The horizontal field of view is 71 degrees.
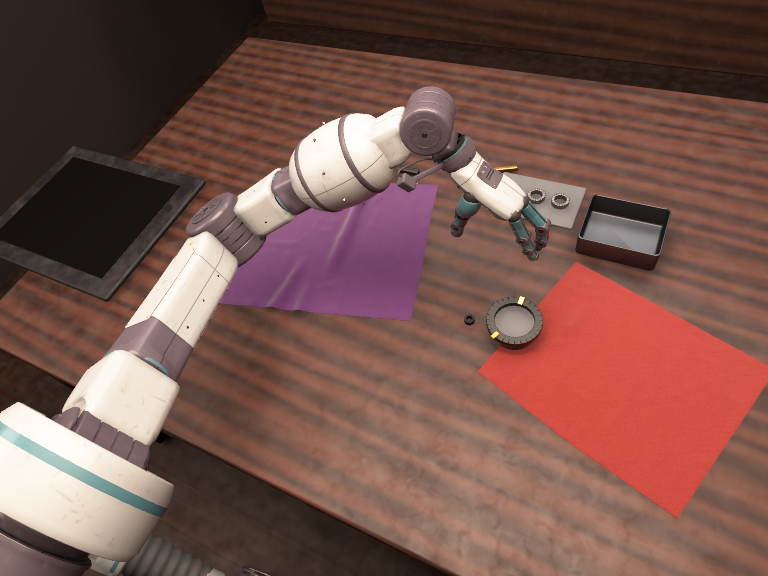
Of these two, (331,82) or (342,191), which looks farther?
(331,82)

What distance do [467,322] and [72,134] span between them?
93.52 inches

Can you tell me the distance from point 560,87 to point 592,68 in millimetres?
1384

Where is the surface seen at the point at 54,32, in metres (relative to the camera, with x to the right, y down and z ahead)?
(-1.462, -1.134, 2.371)

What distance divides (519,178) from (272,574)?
1.315m

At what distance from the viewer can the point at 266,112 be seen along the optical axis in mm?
1624

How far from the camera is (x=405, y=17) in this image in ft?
5.462

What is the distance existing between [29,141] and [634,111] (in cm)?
247.3

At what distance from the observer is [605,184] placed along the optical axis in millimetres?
1249

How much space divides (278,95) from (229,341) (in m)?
0.867

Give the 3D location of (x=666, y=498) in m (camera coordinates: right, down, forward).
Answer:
(0.456, 0.340, 0.862)

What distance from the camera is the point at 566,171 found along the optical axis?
1.291 metres

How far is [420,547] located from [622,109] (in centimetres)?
115.9

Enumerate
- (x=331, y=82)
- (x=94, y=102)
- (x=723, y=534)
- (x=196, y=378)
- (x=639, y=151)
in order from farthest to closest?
1. (x=94, y=102)
2. (x=331, y=82)
3. (x=639, y=151)
4. (x=196, y=378)
5. (x=723, y=534)

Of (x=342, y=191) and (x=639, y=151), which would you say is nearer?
(x=342, y=191)

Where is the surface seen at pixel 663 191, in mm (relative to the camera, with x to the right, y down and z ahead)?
(633, -218, 1210)

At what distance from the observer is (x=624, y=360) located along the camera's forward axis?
1.003m

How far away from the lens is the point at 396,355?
108.9 centimetres

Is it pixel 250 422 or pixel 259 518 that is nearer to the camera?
pixel 250 422

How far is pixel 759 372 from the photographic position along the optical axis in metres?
0.950

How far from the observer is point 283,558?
1603 mm

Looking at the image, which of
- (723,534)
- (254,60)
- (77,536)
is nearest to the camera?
(77,536)

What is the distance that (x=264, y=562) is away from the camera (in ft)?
5.269
